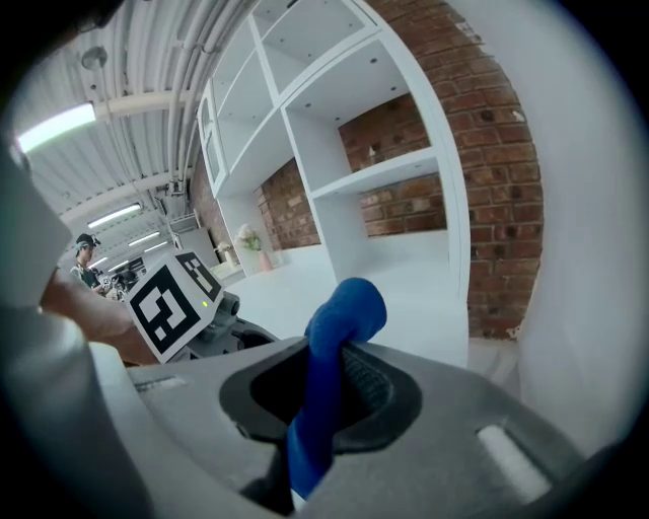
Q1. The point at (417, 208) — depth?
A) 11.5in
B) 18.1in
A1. B

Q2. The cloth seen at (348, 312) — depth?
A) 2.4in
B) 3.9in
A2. B

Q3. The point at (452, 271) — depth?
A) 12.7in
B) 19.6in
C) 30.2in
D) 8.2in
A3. D

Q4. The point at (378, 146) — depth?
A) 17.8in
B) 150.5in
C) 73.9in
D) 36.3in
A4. A

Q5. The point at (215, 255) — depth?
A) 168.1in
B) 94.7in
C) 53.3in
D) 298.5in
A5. B

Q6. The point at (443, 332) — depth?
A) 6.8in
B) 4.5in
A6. A

